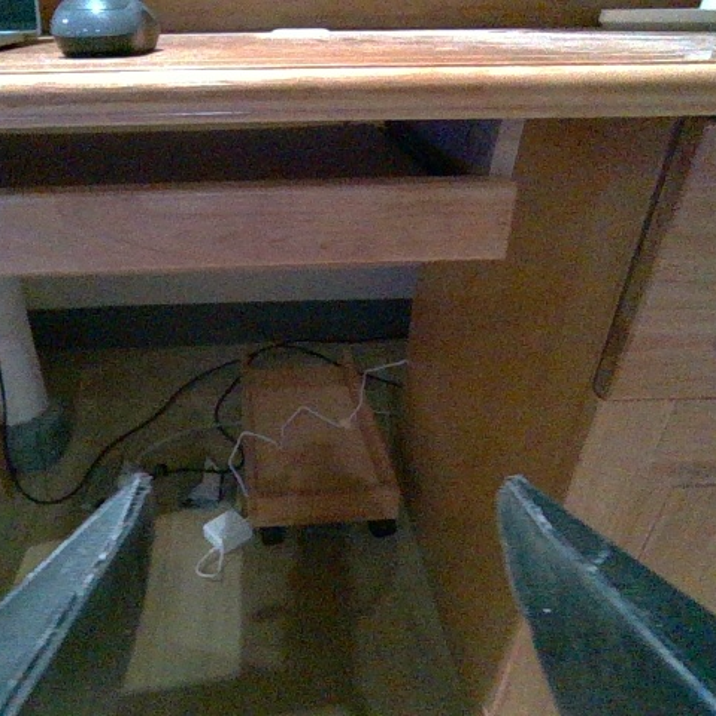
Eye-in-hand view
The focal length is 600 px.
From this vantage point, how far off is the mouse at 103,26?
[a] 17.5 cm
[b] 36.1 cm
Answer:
[b] 36.1 cm
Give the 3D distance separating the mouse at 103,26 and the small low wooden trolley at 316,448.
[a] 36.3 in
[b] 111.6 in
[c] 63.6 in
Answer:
[a] 36.3 in
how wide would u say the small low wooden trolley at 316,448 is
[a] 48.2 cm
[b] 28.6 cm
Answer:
[b] 28.6 cm
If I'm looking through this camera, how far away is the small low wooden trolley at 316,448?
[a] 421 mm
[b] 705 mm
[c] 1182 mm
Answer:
[c] 1182 mm
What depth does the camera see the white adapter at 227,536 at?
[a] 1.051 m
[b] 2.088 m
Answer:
[a] 1.051 m
